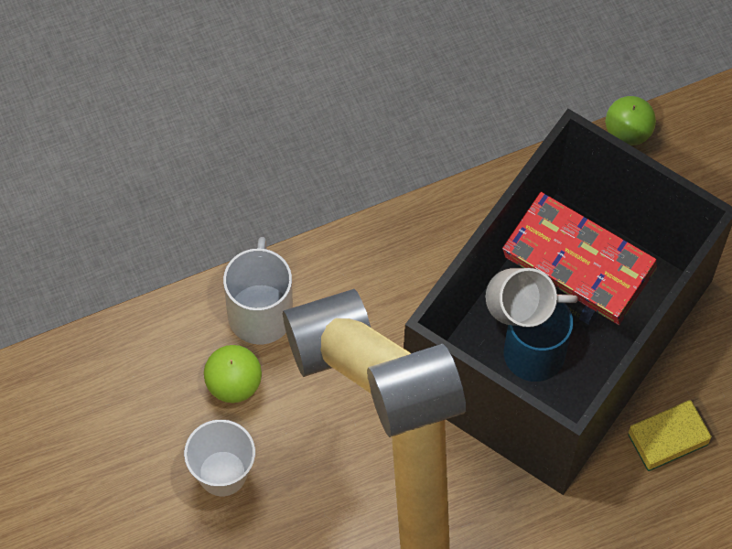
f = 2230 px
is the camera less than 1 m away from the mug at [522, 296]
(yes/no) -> No
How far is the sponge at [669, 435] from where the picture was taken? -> About 2.94 m.
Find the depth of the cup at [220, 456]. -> The camera is 2.95 m from the cup at [220, 456].
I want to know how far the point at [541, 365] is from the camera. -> The depth is 2.95 m.
